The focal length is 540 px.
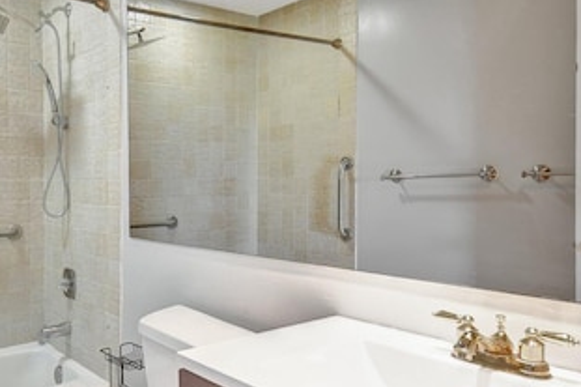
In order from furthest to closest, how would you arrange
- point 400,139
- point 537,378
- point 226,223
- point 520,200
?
point 226,223 → point 400,139 → point 520,200 → point 537,378

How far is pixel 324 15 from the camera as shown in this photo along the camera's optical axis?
4.94 ft

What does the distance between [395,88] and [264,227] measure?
1.74 ft

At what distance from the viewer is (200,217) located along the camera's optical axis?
72.3 inches

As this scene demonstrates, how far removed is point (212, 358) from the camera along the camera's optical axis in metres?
0.94

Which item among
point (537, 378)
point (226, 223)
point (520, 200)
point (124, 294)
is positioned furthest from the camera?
point (124, 294)

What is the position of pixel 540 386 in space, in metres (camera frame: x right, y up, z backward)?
(0.38, -0.30, -0.91)

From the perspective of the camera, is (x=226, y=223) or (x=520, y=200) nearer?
(x=520, y=200)

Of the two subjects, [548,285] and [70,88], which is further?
[70,88]

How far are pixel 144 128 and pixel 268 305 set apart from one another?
35.5 inches

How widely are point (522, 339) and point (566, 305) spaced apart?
99 millimetres

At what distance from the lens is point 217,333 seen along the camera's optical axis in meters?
1.42

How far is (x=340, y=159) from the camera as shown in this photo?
145 cm

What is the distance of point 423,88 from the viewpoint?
4.27ft

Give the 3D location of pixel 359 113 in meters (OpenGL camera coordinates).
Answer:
(0.15, 0.19, -1.42)

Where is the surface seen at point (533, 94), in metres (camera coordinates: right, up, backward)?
(0.43, 0.17, -1.12)

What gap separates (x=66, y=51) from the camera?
245 centimetres

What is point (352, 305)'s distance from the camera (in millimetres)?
1324

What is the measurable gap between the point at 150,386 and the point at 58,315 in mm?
1221

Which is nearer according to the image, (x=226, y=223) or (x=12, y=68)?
(x=226, y=223)

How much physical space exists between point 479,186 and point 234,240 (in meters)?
0.76

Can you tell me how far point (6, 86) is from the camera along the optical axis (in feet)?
8.16

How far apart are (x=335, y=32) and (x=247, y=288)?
73cm
